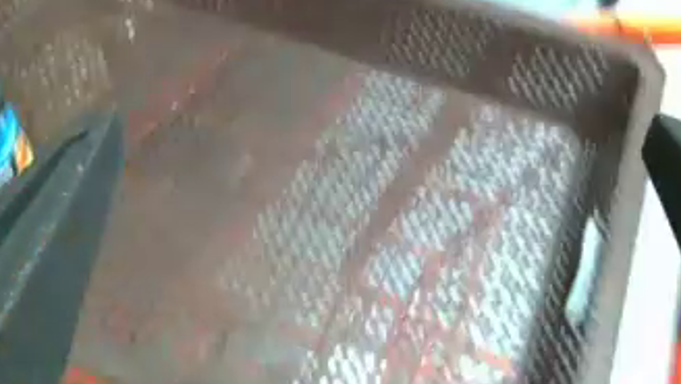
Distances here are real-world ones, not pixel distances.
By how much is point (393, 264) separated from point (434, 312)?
44 mm

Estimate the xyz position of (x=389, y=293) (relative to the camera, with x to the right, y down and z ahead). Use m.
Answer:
(0.033, 0.069, 0.469)

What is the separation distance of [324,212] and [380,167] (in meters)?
0.059

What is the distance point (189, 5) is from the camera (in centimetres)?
61.4

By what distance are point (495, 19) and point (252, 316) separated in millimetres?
279

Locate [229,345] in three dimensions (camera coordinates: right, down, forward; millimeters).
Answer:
(-72, 99, 449)

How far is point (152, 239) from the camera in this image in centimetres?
49.0

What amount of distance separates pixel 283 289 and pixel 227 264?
0.044 meters

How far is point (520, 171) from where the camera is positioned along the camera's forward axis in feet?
1.710

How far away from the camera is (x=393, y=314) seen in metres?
0.460

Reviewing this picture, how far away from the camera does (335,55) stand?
583mm

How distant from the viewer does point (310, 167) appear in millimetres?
525

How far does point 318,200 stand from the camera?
0.510 meters

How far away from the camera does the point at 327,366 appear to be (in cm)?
44.0

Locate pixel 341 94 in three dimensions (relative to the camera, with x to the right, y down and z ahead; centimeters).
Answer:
(0.1, -8.2, 56.2)

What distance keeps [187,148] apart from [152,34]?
0.132 m

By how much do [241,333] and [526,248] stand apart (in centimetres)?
20.6

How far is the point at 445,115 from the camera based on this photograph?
0.550m
